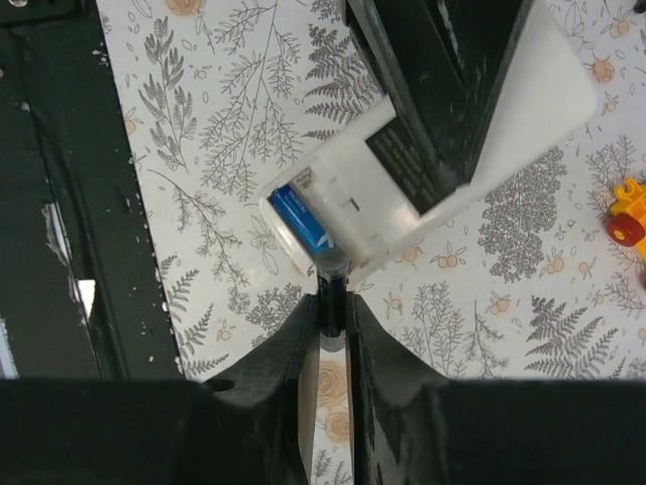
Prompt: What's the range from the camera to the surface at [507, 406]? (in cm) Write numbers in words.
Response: three centimetres

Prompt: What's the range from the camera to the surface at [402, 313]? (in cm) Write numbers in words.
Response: thirty-six centimetres

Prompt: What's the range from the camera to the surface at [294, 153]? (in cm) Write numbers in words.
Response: thirty-four centimetres

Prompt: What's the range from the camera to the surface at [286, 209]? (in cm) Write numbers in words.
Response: seventeen centimetres

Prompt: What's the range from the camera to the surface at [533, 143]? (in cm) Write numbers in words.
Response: sixteen centimetres

